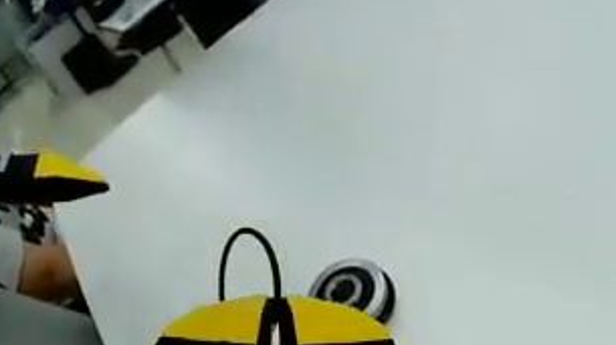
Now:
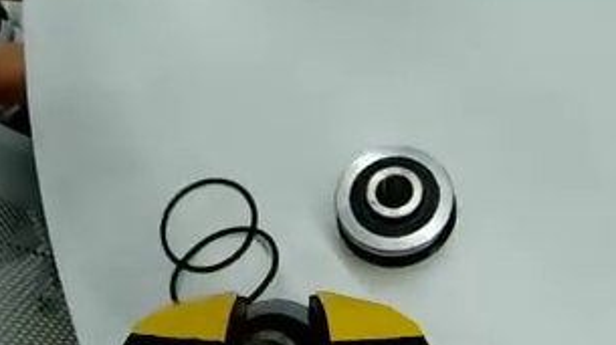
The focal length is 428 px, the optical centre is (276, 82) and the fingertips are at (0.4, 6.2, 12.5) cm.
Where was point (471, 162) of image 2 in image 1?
[409, 250]
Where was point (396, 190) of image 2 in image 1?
[345, 290]
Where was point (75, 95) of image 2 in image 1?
[112, 277]
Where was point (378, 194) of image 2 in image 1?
[333, 295]
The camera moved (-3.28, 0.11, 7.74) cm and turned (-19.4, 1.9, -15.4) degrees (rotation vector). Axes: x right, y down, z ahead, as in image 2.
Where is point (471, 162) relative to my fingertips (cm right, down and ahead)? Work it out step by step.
Same point in image 1: (409, 250)
Lens distortion: too large to triangulate
Depth ≈ 16.0 cm
Right of the camera ≈ 8.0 cm
Down from the camera ≈ 3.3 cm
From the fingertips = (right, down, depth) - fingertips = (8.0, 3.3, 16.0) - (0.4, 6.2, 12.5) = (7.6, -2.9, 3.5) cm
Between the fingers? no
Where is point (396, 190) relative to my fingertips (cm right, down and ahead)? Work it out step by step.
Same point in image 1: (345, 290)
Lens distortion: noticeable, but triangulation still works here
Without the rotation = (345, 290) rotated by (19.4, -1.9, 15.4) degrees = (291, 140)
Parallax in x = 291 - 396 = -105 px
Pixels from centre = 291 - 276 = 15 px
Depth = (focal length · move right - pixels from centre · move ahead) / parallax = (428 · (-3.28) - 15 · 7.74) / (-105) = (-1403.84 - 116.1) / (-105) = -1519.94 / (-105) = 14.5 cm
Right of the camera ≈ 4.3 cm
Down from the camera ≈ 3.9 cm
From the fingertips = (right, down, depth) - fingertips = (4.3, 3.9, 14.5) - (0.4, 6.2, 12.5) = (3.9, -2.3, 2.0) cm
Between the fingers? no
